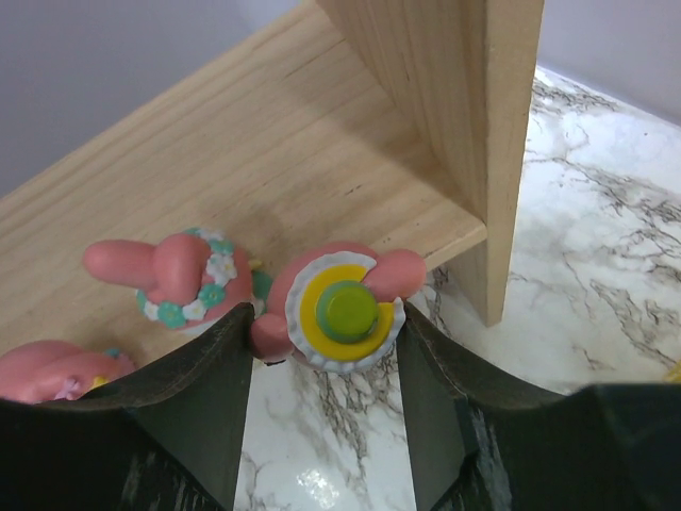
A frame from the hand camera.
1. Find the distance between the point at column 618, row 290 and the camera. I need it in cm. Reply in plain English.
Roughly 35cm.
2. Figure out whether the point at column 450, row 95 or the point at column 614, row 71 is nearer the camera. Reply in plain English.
The nearer one is the point at column 450, row 95.
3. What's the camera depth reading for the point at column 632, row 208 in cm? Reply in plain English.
Somewhere near 37cm.
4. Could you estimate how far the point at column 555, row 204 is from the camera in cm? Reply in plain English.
About 39cm.
